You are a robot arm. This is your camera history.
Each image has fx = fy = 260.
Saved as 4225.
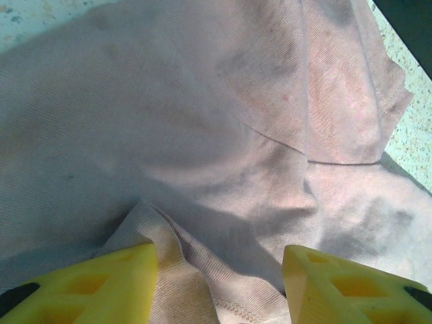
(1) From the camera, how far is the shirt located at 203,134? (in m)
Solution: 0.118
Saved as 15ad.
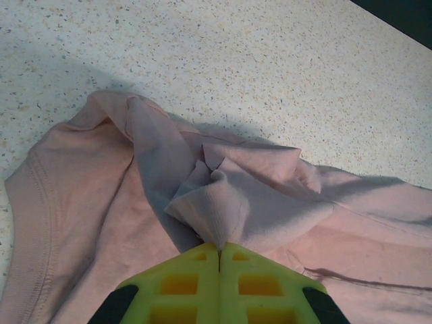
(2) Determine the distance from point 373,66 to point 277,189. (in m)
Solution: 0.340
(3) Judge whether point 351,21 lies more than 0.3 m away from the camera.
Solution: yep
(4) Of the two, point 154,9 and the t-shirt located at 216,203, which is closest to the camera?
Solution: t-shirt located at 216,203
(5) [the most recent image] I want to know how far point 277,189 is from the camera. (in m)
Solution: 0.264
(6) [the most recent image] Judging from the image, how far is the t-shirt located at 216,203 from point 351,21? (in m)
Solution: 0.507
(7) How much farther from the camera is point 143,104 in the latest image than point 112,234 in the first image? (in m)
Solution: 0.107
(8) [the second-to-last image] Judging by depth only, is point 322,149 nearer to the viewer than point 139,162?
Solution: nope
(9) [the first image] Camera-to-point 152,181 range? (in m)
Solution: 0.106
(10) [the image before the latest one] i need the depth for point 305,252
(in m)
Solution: 0.082
